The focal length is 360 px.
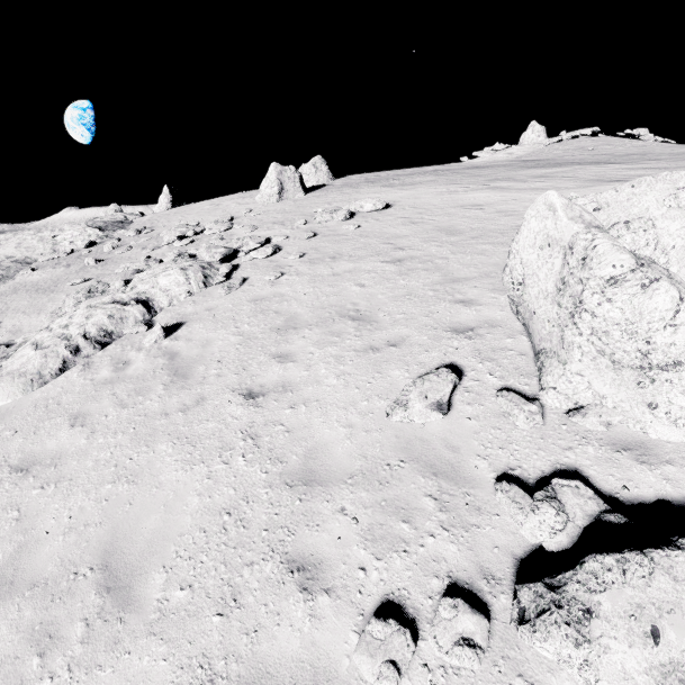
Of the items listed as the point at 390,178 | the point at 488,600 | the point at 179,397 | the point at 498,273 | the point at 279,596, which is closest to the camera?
the point at 488,600

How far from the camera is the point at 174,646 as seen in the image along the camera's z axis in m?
3.71

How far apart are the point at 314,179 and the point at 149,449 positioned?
1060 inches

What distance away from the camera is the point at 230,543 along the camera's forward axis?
14.7 ft

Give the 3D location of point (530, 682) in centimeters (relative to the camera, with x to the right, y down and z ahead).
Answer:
(157, 284, 308)

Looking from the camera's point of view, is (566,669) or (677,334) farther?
(677,334)

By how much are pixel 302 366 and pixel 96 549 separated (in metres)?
4.14

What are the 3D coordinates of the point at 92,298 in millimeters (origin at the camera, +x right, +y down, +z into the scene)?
(-8574, -1513, 12162)

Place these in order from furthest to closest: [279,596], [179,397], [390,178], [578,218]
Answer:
[390,178] > [179,397] > [578,218] > [279,596]

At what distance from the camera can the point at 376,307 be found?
859 cm

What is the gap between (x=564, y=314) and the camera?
5069 millimetres

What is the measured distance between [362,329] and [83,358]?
719 cm

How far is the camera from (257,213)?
815 inches

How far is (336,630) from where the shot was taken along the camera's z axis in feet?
11.8

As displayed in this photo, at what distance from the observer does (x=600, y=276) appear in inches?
173

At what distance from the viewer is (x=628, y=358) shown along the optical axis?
4518mm

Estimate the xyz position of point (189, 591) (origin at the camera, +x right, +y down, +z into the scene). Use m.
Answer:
(-1.76, 2.84, 4.12)

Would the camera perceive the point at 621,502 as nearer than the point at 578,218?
Yes

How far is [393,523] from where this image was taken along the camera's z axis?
14.2ft

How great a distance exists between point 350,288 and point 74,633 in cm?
809

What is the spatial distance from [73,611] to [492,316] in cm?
787

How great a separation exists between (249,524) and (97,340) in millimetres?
7558

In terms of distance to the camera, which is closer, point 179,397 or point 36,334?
point 179,397
